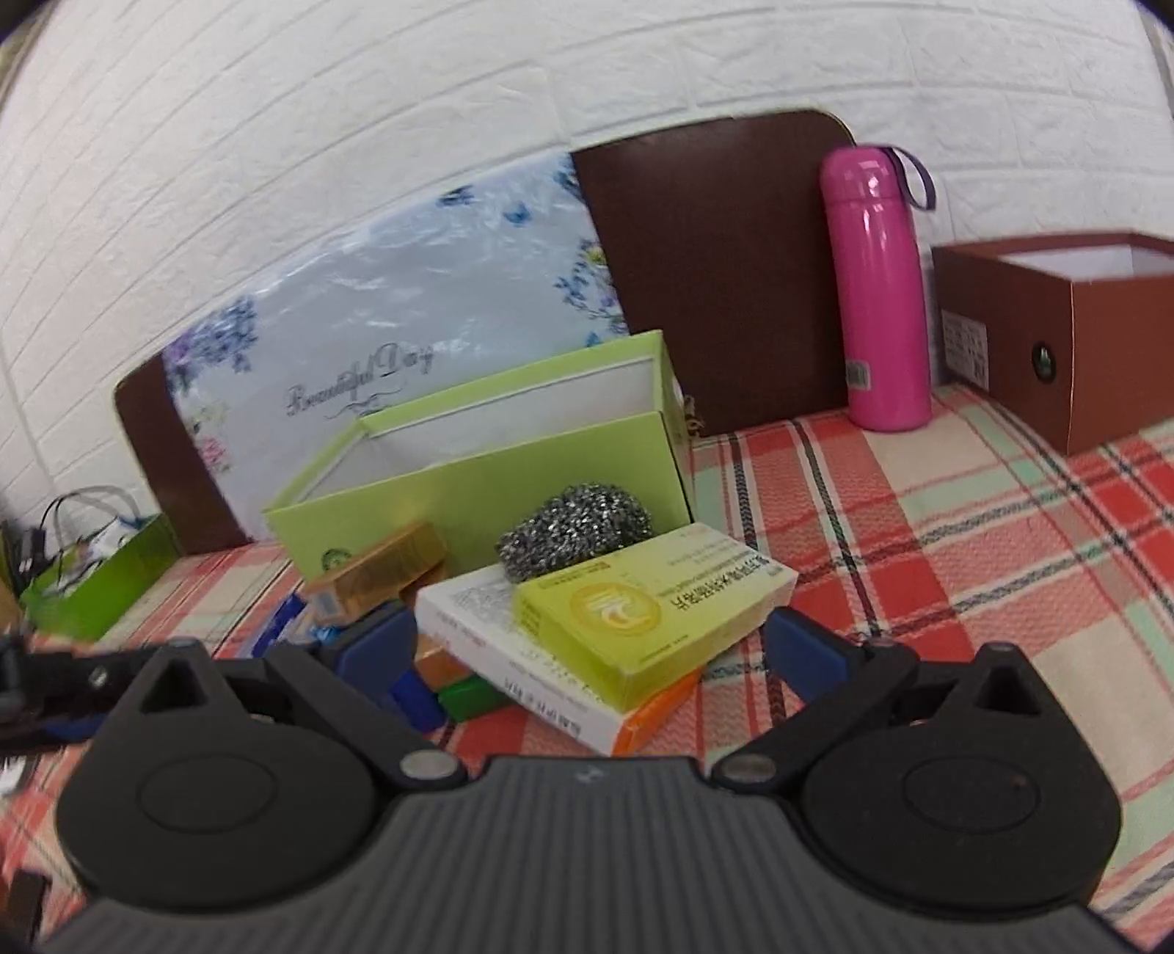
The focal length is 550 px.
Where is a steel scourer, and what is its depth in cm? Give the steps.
Location: (577, 525)
Opposite edges: (497, 552), (639, 502)
Size in the image = √((639 - 497)² + (552 - 502)²) = 151 px
Physical size ≈ 7.4 cm
Distance = focal length · physical size / size in the image = 550 · 7.4 / 151 = 27.0 cm
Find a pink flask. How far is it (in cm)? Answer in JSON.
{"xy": [877, 287], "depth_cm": 30.9}
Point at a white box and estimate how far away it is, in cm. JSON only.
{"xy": [514, 668], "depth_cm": 20.3}
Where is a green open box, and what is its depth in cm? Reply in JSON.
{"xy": [478, 478], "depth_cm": 29.1}
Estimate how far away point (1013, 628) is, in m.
0.180
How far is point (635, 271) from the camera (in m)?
0.388
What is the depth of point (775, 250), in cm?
36.5
